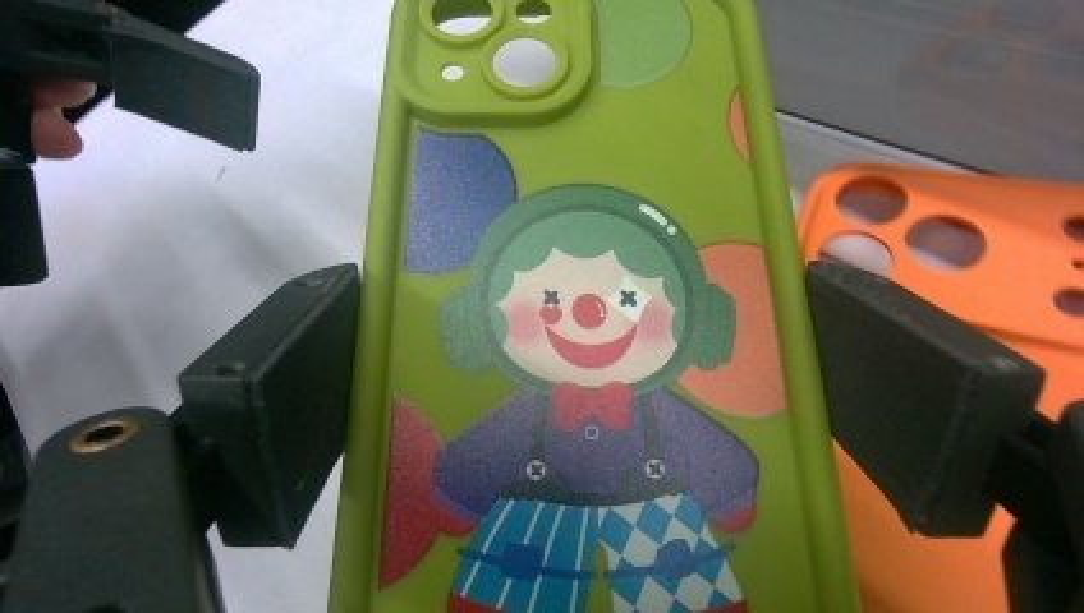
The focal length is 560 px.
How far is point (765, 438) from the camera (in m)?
0.08
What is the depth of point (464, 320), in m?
0.08
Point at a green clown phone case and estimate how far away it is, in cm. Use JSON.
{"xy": [589, 471], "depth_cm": 7.7}
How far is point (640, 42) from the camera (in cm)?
10.1
